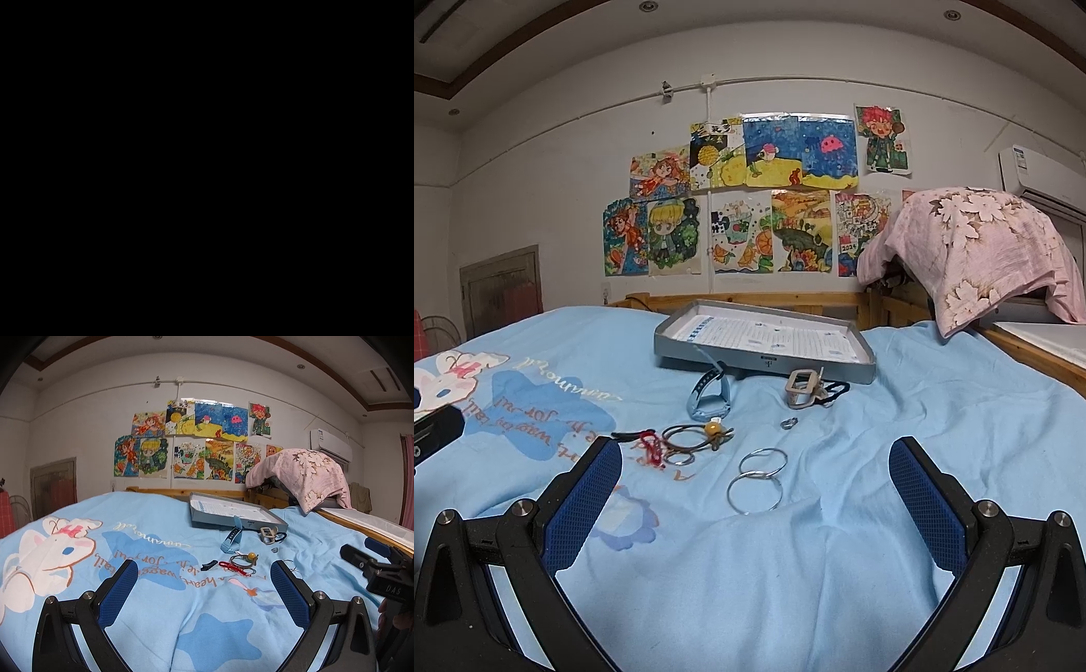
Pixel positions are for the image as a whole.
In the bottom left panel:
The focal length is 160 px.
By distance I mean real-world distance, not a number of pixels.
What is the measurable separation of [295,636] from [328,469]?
2.887 ft

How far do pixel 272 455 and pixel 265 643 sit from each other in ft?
3.380

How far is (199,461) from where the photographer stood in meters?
1.318

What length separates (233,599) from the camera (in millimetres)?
204

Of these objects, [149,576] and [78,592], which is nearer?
[78,592]

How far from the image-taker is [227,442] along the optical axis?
1304mm

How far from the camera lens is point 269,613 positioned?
180 millimetres

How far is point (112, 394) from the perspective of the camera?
3.312 feet

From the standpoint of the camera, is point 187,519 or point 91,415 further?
point 91,415

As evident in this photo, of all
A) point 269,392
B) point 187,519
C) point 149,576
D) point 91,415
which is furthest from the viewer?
point 269,392

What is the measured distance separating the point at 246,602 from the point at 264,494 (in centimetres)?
114.6

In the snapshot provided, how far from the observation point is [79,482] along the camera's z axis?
118.7cm

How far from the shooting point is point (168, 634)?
0.139 metres

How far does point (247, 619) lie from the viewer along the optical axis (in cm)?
16.4

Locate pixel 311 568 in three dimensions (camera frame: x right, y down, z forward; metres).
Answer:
(0.244, 0.120, 0.294)

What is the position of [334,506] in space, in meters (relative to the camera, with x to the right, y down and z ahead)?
(0.794, -0.061, 0.742)

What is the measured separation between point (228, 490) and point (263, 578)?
1.189 meters
